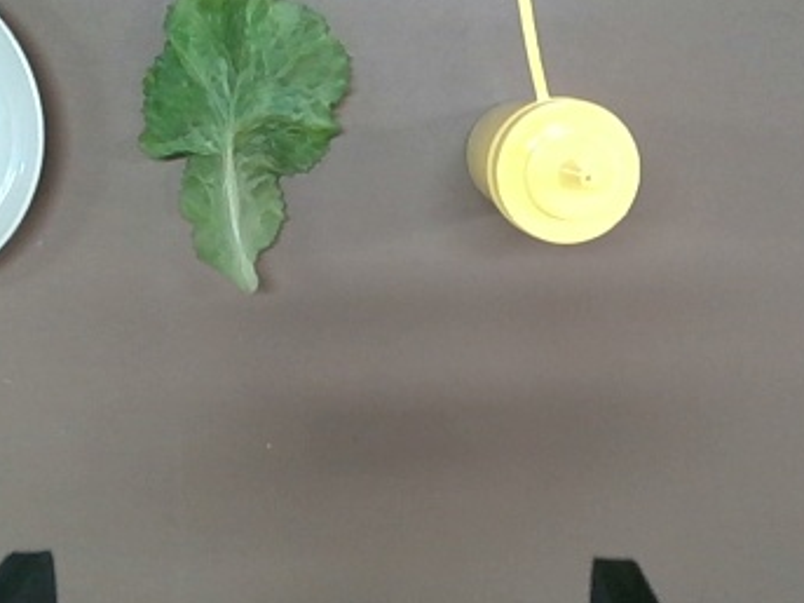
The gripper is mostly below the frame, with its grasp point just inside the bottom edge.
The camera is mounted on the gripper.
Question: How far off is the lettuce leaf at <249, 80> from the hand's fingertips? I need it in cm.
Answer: About 40.3 centimetres.

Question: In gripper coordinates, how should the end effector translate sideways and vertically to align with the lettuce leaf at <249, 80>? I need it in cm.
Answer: 6.9 centimetres to the left, then 11.5 centimetres up.

